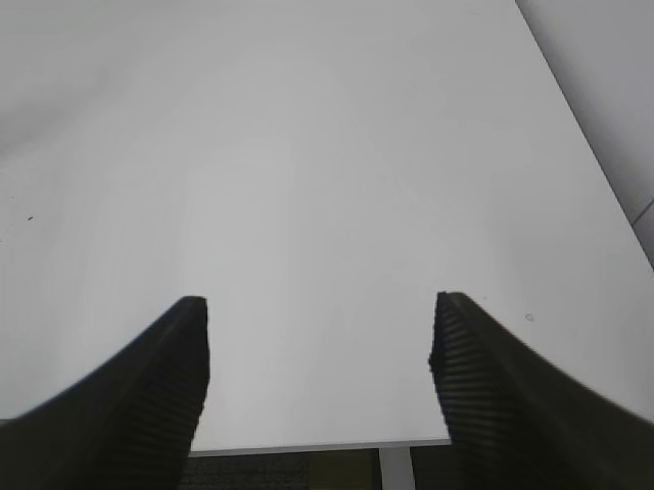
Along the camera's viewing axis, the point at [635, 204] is 49.4 cm out.
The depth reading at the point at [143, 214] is 43.0 cm.
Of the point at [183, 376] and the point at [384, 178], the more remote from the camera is the point at [384, 178].
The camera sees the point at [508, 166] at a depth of 49.3 cm.
